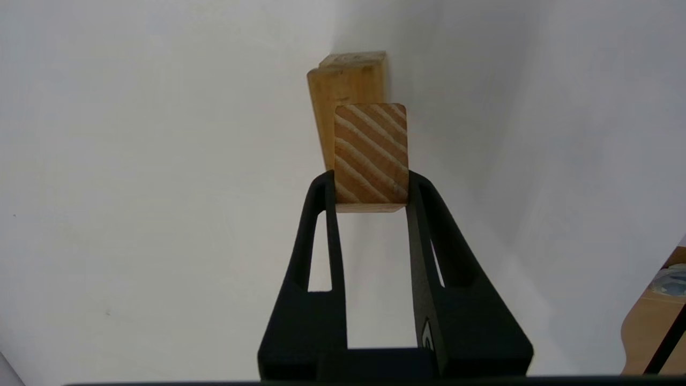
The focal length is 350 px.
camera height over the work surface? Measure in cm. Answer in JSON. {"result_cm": 18.6}
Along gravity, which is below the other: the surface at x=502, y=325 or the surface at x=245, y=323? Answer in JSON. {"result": "surface at x=245, y=323"}
